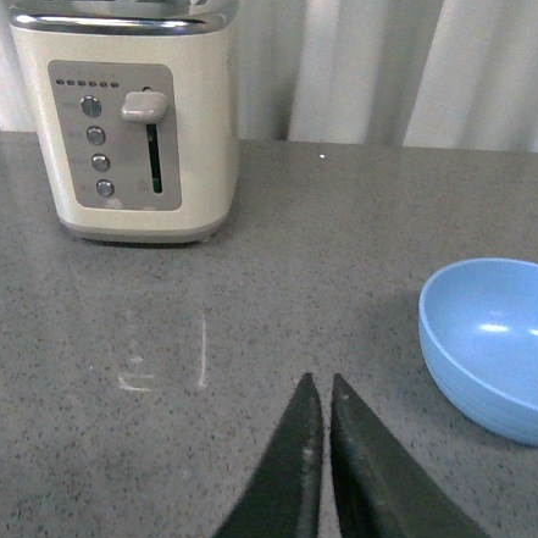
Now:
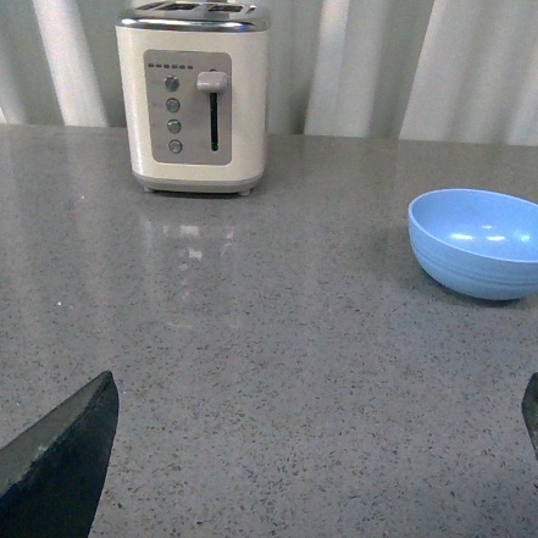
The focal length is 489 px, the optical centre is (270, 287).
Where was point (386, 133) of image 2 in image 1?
[387, 138]
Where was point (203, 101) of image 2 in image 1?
[136, 130]
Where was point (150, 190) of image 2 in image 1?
[80, 238]
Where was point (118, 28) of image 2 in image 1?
[14, 29]
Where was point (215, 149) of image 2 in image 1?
[158, 191]
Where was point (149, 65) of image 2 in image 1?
[57, 81]
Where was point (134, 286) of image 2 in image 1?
[28, 416]
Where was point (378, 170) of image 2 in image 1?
[377, 195]
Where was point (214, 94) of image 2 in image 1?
[149, 123]
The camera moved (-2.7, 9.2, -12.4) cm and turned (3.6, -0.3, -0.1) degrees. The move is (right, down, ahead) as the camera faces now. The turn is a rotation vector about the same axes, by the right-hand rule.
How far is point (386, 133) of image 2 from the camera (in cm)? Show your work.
In image 1: (387, 138)
Lens distortion: small
Without the rotation = (387, 138) rotated by (-3.6, 0.3, 0.1) degrees = (388, 171)
Parallax in y = 171 - 133 = 38 px
Pixels from centre = 171 - 287 = -116 px
Depth = (focal length × move down - pixels from centre × move ahead) / parallax = (489 × 9.2 - (-116) × (-12.4)) / 38 = (4498.8 - 1438.4) / 38 = 3060.4 / 38 = 80.5 cm
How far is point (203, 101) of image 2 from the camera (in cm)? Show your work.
In image 1: (136, 130)
Lens distortion: small
Without the rotation = (136, 130) rotated by (-3.6, 0.3, 0.1) degrees = (141, 163)
Parallax in x = 141 - 203 = -62 px
Pixels from centre = 141 - 270 = -129 px
Depth = (focal length × move right - pixels from centre × move ahead) / parallax = (489 × (-2.7) - (-129) × (-12.4)) / (-62) = (-1320.3 - 1599.6) / (-62) = -2919.9 / (-62) = 47.1 cm
